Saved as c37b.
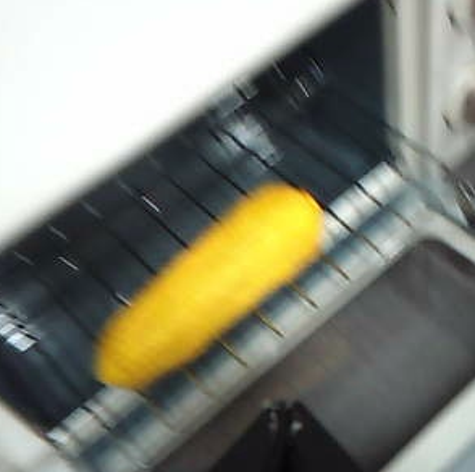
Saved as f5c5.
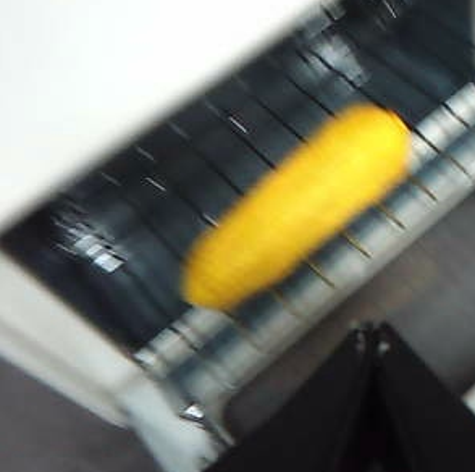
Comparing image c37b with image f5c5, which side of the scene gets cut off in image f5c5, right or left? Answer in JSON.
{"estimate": "right"}
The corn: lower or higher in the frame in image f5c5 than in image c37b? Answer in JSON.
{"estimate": "higher"}
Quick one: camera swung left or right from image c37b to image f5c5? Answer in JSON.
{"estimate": "left"}
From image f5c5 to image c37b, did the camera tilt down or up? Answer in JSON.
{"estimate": "up"}
